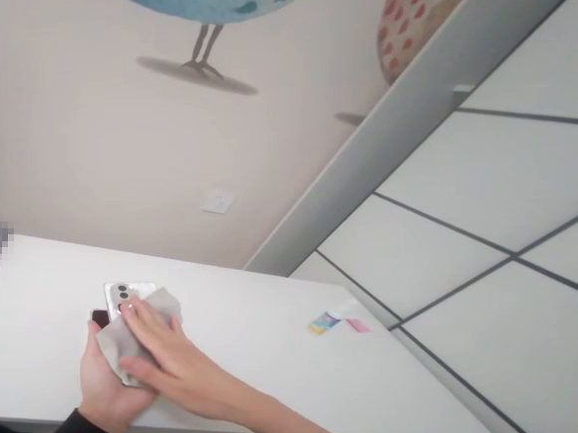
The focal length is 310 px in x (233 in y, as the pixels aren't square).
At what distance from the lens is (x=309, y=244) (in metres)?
1.114

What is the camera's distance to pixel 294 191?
3.817 feet

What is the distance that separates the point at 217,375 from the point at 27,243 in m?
0.485

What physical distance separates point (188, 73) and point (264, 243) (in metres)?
0.687

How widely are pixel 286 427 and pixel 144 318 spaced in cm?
17.6

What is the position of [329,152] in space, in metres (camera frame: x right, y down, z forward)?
(0.096, -0.238, 1.163)

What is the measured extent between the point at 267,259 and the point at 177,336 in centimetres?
87.0

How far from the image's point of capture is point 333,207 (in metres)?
1.080

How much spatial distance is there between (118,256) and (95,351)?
11.93 inches

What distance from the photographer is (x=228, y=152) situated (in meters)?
1.032

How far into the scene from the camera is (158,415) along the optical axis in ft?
0.965

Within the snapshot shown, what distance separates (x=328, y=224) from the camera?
1.085 m

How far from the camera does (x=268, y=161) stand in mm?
1097

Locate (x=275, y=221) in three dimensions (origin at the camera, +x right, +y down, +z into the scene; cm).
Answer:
(-4.0, 1.9, 118.5)

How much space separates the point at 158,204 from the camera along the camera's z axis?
3.240 ft

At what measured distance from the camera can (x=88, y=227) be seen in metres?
0.893

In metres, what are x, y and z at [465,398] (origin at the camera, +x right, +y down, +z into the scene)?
(0.280, 0.402, 0.632)
